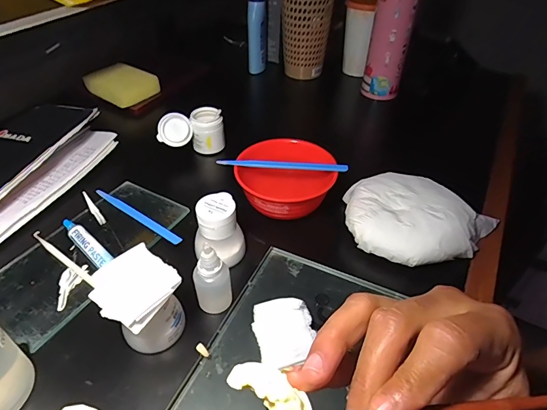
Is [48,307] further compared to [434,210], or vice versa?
[434,210]

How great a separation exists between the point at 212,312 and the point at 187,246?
3.15 inches

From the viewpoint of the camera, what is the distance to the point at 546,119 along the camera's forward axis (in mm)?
942

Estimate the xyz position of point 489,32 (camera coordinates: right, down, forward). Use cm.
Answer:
(41.2, -32.8, 73.1)

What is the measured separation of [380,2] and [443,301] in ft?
1.701

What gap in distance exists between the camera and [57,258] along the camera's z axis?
0.373m

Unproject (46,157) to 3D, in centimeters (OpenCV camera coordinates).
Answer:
(-25.8, -5.4, 42.6)

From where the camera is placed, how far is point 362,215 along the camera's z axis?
38.5cm

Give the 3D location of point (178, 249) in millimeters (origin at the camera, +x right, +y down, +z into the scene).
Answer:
(-98, 46, 389)

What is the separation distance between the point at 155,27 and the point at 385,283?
0.696 m

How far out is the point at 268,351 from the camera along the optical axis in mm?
297

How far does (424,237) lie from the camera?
0.359m

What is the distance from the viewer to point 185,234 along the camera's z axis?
15.69 inches

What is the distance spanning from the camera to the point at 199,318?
34.5cm

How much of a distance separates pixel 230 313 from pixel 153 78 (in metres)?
0.448

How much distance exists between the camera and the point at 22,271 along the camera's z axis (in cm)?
36.5

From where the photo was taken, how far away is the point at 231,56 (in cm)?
84.4

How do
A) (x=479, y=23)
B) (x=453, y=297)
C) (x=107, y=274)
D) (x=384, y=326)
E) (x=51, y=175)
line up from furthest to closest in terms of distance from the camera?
(x=479, y=23) → (x=51, y=175) → (x=107, y=274) → (x=453, y=297) → (x=384, y=326)

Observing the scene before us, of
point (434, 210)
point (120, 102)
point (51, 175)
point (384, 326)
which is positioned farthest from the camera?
point (120, 102)

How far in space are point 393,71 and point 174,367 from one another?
1.759ft

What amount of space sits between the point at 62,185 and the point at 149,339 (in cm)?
24.6

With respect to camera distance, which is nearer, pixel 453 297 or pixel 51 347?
pixel 453 297

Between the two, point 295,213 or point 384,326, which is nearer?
point 384,326
